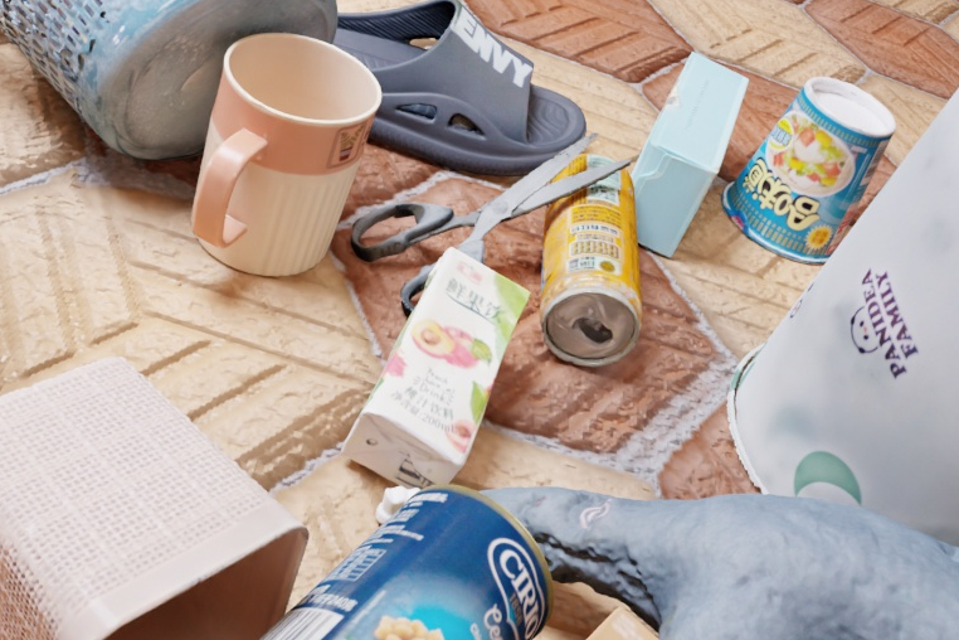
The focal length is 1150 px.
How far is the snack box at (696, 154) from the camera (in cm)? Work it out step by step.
Opposite edges: (727, 68), (639, 243)
True size ≈ 14.0 cm
Size in the image = √((727 - 639)² + (243 - 68)²) = 196 px
Distance from the camera = focal length · true size / size in the image = 1150 · 14.0 / 196 = 82.1 cm
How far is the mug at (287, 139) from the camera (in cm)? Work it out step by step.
Opposite edges: (312, 38), (257, 275)
True size ≈ 12.8 cm
Size in the image = √((312 - 257)² + (275 - 38)²) = 243 px
Distance from the camera = focal length · true size / size in the image = 1150 · 12.8 / 243 = 60.6 cm
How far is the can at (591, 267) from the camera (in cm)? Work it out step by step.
Opposite edges: (592, 184), (601, 366)
True size ≈ 10.9 cm
Size in the image = √((601 - 592)² + (366 - 184)²) = 182 px
Distance from the camera = focal length · true size / size in the image = 1150 · 10.9 / 182 = 68.9 cm
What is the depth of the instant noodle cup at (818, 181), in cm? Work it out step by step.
Opposite edges: (854, 86), (761, 246)
True size ≈ 13.5 cm
Size in the image = √((854 - 761)² + (246 - 86)²) = 185 px
Distance from the camera = focal length · true size / size in the image = 1150 · 13.5 / 185 = 83.9 cm
